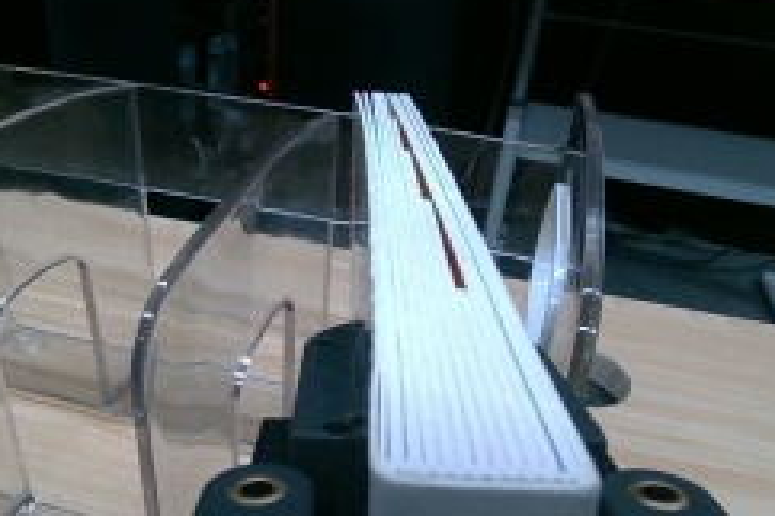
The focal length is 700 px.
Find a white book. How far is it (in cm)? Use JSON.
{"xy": [453, 363], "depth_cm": 7.9}
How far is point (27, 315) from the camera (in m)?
0.344
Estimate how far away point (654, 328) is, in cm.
37.4
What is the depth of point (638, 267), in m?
1.767
